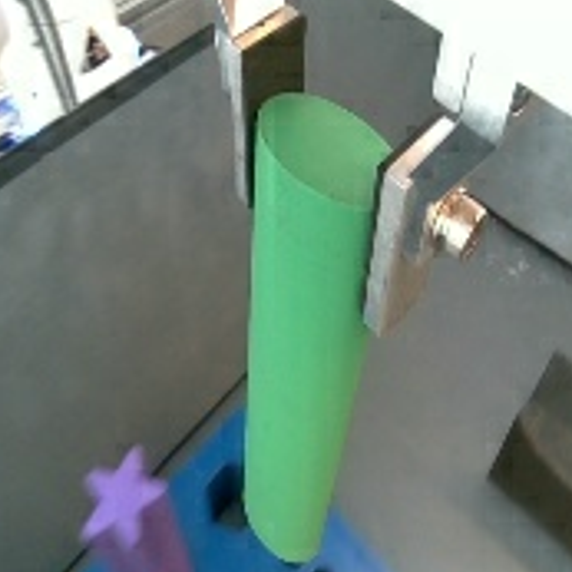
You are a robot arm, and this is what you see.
<question>Tell me how far into the scene the surface at (x=77, y=550) sits, measured from the camera. Answer in metres. Number only.</question>
<answer>0.399</answer>
<question>Judging by depth only, is the surface at (x=448, y=441) nearer to the viewer than the surface at (x=186, y=524)? (Y/N)</question>
<answer>N.</answer>
<question>Depth reading at the surface at (x=57, y=408)? Answer in metres. Number only.</question>
<answer>0.397</answer>
<question>I need to know: is the surface at (x=120, y=527) over 0.5 m from the camera? (Y/N)</question>
<answer>N.</answer>
<question>I need to know which is nearer the camera, the surface at (x=421, y=411) or the surface at (x=11, y=348).</question>
<answer>surface at (x=11, y=348)</answer>
